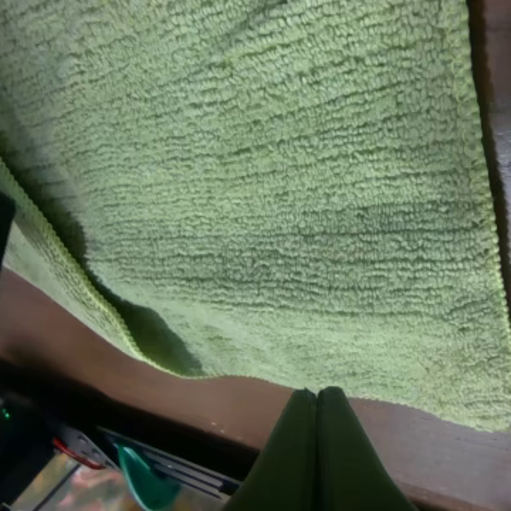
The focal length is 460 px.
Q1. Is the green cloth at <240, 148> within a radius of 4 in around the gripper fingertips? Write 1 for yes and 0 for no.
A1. 1

